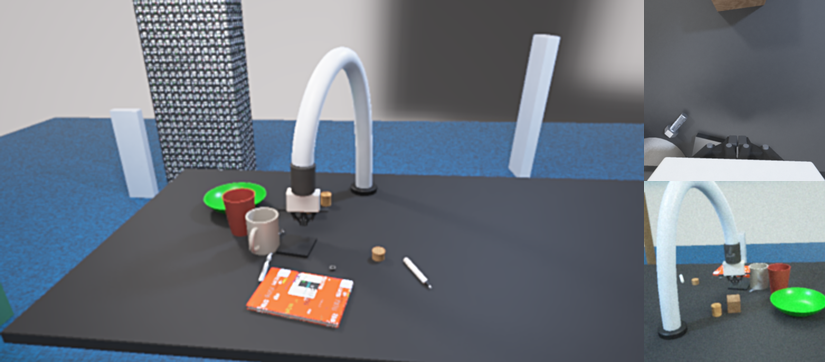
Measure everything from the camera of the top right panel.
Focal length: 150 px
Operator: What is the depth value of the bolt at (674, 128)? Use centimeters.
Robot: About 16.4 cm from the camera.
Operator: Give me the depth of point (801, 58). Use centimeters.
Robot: Roughly 15.2 cm from the viewpoint.
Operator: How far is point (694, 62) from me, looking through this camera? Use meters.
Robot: Its depth is about 0.158 m.
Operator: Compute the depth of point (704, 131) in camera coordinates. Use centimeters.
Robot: That's 17.3 cm.
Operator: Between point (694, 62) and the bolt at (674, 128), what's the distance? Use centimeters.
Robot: Straight line: 7.4 cm.
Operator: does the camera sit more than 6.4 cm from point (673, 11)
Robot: yes
